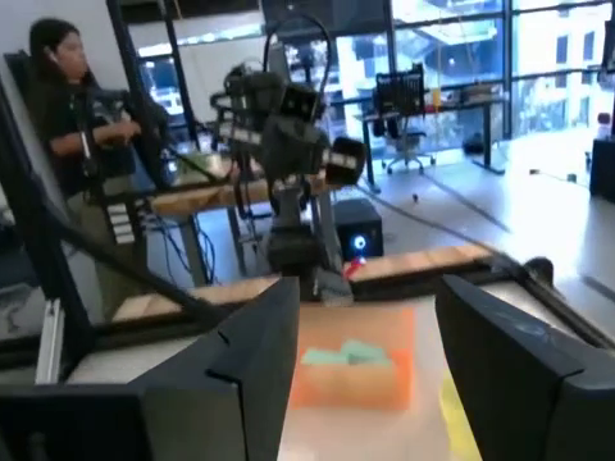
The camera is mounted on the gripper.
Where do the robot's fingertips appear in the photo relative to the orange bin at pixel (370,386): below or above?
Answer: The robot's fingertips appear above the orange bin at pixel (370,386) in the photo.
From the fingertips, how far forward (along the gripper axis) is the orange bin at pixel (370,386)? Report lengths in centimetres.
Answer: The gripper's remaining advance to be level with the orange bin at pixel (370,386) is 29 centimetres.
